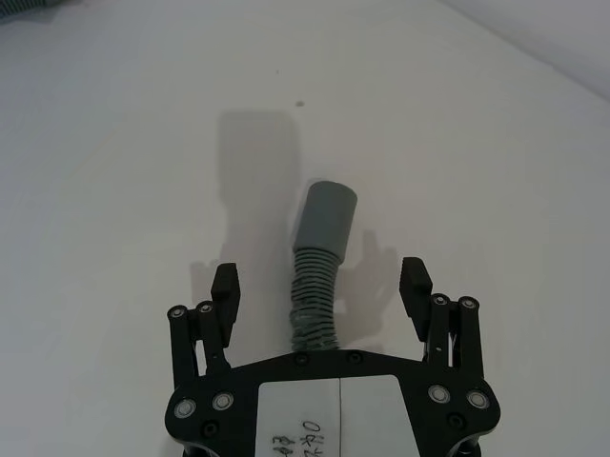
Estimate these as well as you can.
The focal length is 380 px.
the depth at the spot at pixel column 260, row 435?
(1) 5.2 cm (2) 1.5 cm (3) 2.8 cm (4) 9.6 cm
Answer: (4) 9.6 cm
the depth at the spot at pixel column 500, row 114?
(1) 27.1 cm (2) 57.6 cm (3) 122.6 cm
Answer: (1) 27.1 cm
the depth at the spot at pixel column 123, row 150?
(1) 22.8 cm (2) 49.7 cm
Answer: (1) 22.8 cm
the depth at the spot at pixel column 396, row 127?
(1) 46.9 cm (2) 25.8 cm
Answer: (2) 25.8 cm
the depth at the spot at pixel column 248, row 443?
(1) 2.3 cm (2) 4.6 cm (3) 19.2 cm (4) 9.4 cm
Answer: (4) 9.4 cm
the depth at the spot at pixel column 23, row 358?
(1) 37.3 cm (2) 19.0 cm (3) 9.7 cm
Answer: (2) 19.0 cm
